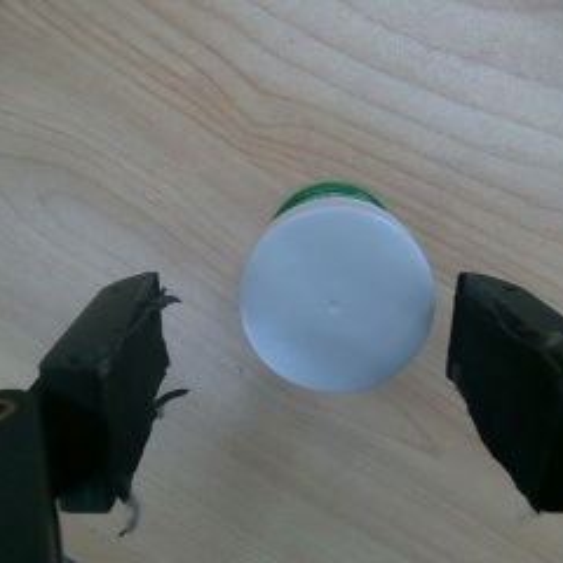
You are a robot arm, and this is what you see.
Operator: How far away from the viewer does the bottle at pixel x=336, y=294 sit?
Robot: Approximately 10.4 cm.
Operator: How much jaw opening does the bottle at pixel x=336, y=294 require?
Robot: roughly 4.0 cm
